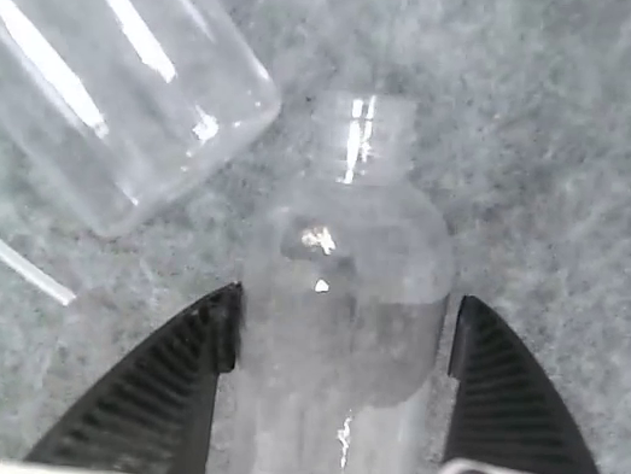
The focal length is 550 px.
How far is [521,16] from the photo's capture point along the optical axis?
12.0 centimetres

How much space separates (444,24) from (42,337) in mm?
119

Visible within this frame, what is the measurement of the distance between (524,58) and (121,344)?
11.7 centimetres

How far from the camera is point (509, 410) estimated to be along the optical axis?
0.311 feet

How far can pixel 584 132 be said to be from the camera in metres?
0.132

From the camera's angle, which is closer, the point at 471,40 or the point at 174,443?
the point at 174,443

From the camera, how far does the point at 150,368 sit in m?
0.103

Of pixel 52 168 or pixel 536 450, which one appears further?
pixel 52 168

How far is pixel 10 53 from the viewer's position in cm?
11.0

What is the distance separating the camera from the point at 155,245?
12.7 cm

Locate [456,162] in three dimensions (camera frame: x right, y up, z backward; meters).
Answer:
(0.033, 0.018, -0.129)

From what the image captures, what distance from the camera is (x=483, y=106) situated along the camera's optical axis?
0.127 m

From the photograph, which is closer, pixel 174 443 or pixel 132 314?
pixel 174 443

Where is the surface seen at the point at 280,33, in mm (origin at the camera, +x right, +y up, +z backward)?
(-7, 44, -115)

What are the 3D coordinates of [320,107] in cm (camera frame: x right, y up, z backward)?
(0.1, 2.9, -12.2)

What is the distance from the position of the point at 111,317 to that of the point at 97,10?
7.0cm

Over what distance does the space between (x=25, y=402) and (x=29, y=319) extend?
0.024 m

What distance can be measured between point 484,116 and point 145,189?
0.263 ft

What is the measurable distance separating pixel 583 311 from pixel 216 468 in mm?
109

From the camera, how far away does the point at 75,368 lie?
0.136 m

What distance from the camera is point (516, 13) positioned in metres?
0.120
